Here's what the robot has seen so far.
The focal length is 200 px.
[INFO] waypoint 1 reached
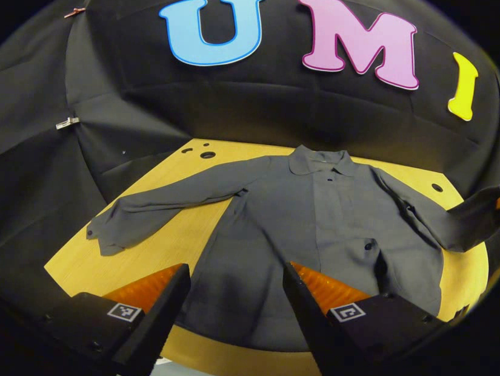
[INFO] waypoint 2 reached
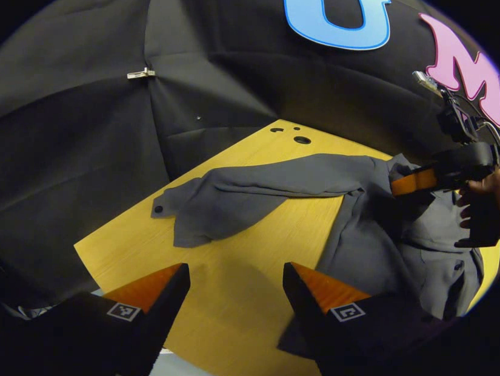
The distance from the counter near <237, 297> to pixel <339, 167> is 38.4cm.
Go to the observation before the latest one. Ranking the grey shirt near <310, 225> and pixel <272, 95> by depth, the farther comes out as pixel <272, 95>.
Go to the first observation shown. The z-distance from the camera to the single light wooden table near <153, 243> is 33.0cm.
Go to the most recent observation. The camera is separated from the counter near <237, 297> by 20.2cm.
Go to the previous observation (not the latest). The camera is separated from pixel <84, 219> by 59.5cm.
